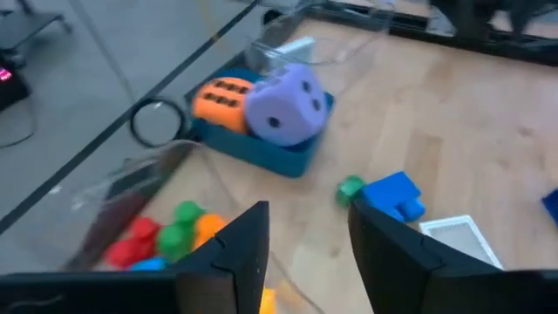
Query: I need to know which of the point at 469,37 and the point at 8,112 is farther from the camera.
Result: the point at 8,112
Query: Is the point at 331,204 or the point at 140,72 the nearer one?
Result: the point at 331,204
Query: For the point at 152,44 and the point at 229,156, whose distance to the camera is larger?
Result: the point at 152,44
